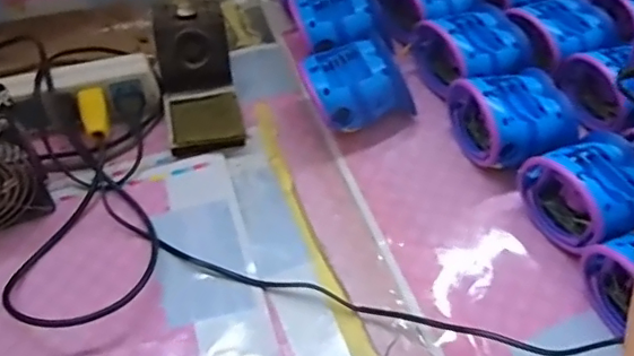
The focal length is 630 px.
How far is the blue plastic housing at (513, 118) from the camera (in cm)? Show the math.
Opposite edges: (449, 118), (578, 118)
Real size ~ 11.0 cm
Size in the image = 578 - 449 = 129 px
Distance = focal length * real size / size in the image = 630 * 11.0 / 129 = 53.7 cm
